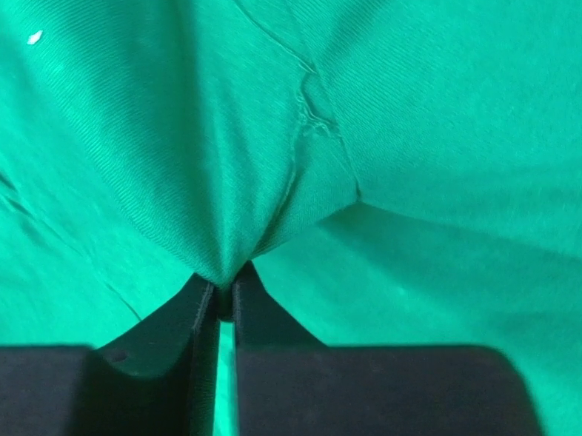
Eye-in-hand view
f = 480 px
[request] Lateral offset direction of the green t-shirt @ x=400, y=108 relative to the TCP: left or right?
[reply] Right.
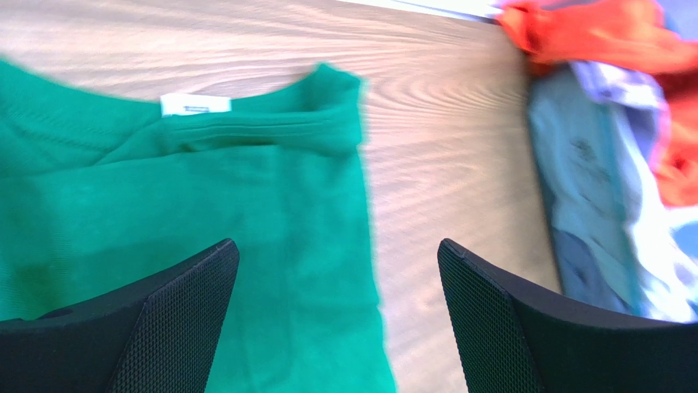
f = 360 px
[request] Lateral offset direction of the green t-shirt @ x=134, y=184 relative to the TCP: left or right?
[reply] Left.
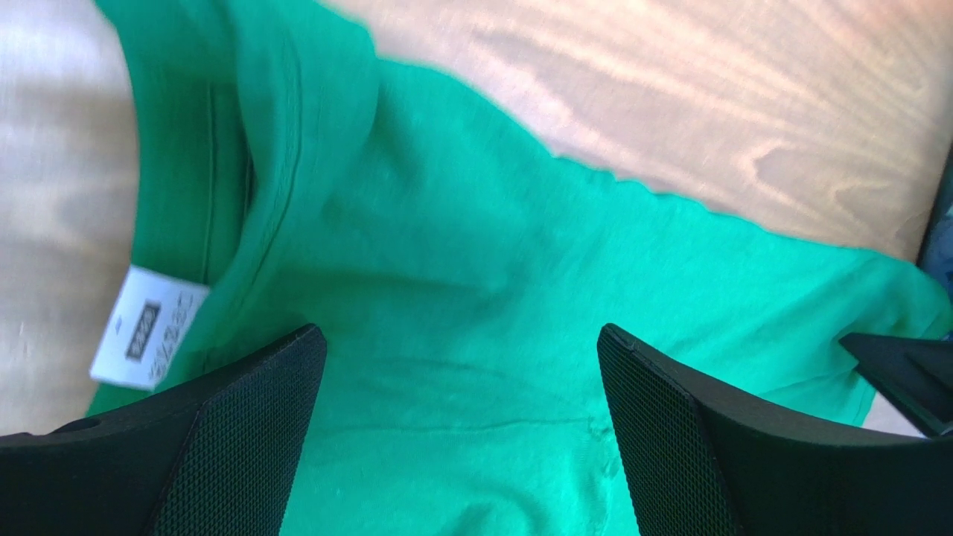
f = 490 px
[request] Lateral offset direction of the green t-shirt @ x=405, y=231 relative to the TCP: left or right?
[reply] Left.
